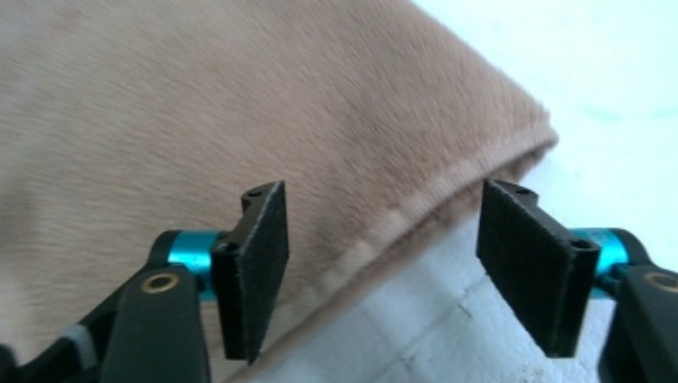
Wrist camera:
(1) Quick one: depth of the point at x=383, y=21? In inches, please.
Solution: It's roughly 6.1 in from the lens.
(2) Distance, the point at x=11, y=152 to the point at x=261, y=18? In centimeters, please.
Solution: Roughly 12.1 cm.
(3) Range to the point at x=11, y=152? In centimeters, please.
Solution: The camera is 15.9 cm from the point at x=11, y=152.
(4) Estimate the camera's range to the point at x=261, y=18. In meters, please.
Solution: The point at x=261, y=18 sits about 0.174 m away.
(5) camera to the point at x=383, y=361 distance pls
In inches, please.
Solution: It's 4.1 in away.
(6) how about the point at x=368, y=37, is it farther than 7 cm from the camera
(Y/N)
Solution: Y
